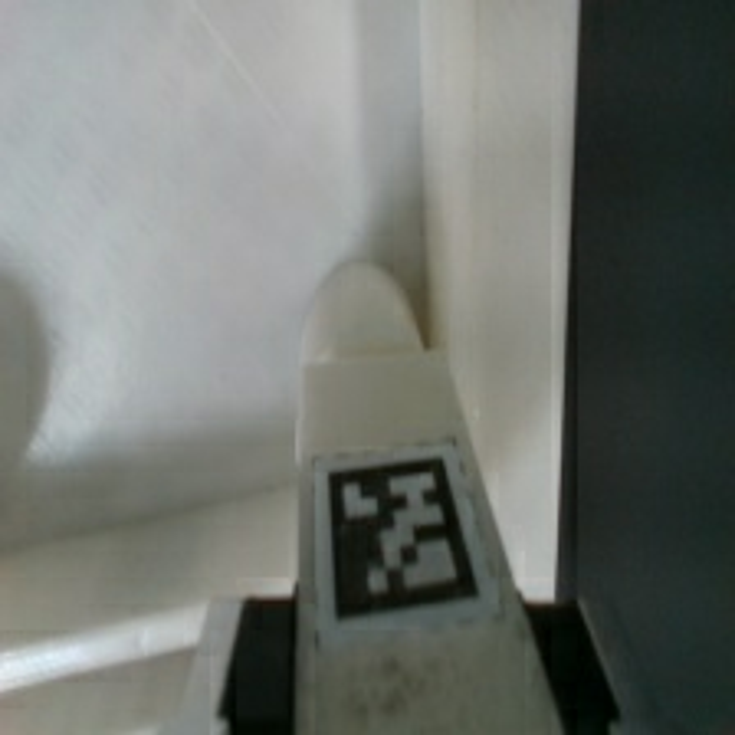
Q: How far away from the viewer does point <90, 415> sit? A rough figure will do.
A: about 13 cm
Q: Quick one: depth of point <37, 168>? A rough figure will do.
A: about 12 cm
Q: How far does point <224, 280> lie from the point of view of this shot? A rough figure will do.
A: about 13 cm
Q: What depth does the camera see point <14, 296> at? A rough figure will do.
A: about 13 cm
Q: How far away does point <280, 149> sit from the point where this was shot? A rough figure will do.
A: about 12 cm
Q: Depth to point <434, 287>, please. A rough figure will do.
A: about 13 cm
